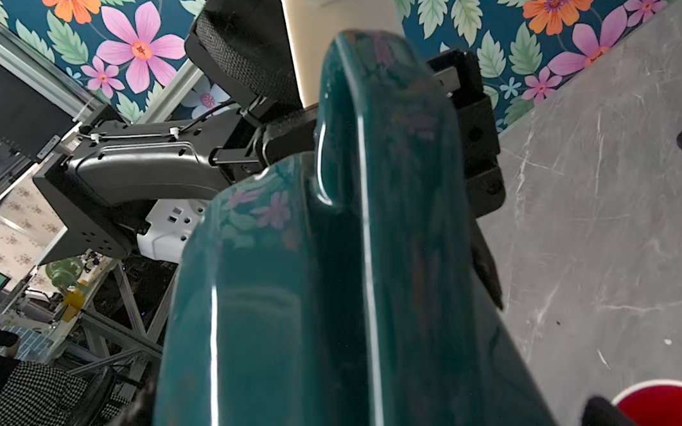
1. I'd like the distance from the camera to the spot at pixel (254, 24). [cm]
22.0 cm
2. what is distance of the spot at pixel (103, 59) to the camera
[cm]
69.7 cm
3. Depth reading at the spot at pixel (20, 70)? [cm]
68.5 cm
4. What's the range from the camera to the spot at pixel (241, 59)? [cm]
22.6 cm
